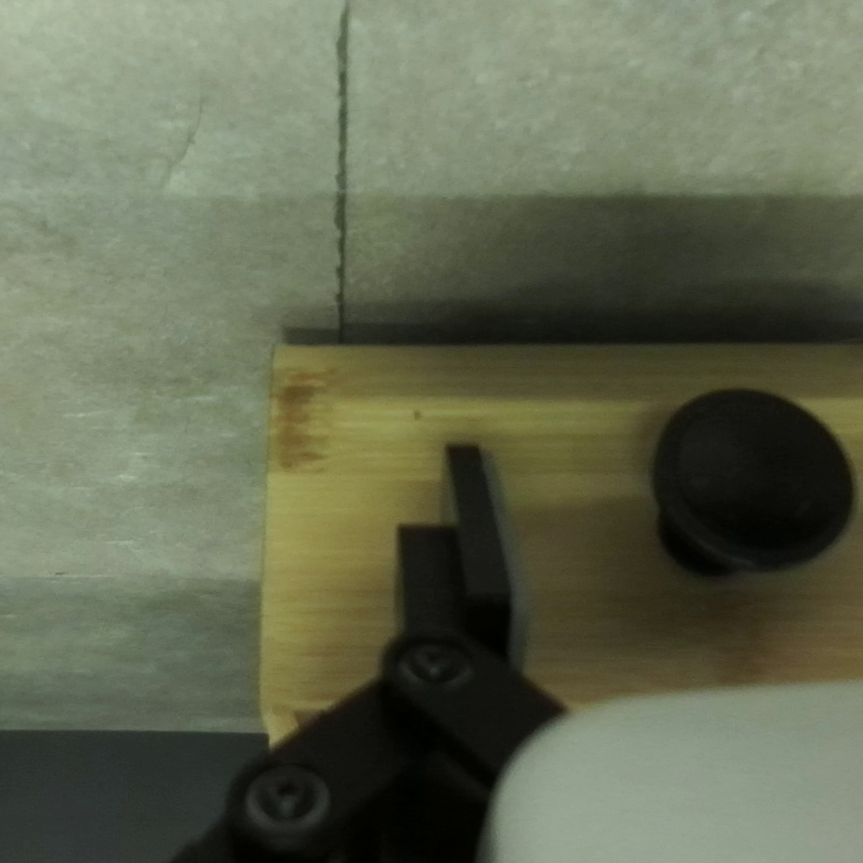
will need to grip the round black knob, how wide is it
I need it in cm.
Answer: 3.2
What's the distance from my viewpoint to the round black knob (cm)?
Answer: 16.3
